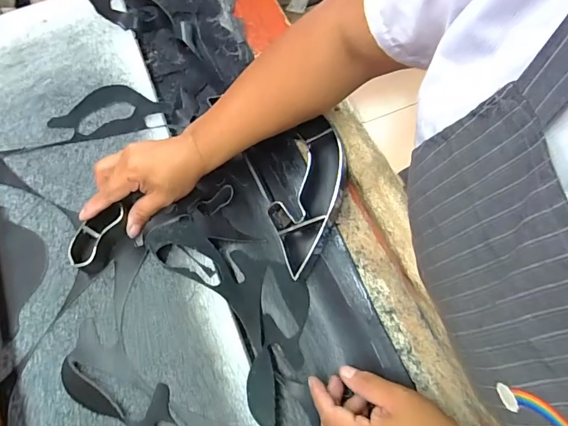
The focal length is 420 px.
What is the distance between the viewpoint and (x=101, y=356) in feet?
1.386

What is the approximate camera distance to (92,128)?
1.748 feet

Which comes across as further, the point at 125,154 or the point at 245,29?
the point at 245,29

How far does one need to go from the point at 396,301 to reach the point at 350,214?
0.111 meters

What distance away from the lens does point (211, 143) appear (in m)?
0.441

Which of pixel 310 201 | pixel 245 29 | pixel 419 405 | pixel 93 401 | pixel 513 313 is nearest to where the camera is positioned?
pixel 513 313

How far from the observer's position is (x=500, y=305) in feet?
0.773

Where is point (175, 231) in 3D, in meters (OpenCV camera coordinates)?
(-0.118, 0.020, 0.453)

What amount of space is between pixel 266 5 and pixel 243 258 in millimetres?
384

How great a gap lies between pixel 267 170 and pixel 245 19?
24.5 cm

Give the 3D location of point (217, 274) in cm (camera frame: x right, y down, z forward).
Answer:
(-7.3, 6.7, 45.2)

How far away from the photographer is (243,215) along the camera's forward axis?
51.5 centimetres

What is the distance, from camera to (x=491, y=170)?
0.786 feet

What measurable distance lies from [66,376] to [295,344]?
23.2 centimetres

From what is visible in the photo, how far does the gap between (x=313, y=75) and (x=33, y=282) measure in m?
0.376

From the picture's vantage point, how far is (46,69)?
0.569 metres

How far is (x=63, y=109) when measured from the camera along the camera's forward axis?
1.787 feet

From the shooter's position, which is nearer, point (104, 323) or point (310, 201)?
point (104, 323)

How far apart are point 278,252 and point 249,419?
0.181m

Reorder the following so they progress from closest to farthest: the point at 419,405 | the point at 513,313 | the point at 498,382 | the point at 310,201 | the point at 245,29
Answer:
the point at 513,313
the point at 498,382
the point at 419,405
the point at 310,201
the point at 245,29

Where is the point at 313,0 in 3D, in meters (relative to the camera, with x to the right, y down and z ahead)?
(0.138, -1.012, 1.987)

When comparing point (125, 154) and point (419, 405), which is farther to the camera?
point (125, 154)

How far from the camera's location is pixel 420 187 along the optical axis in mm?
294
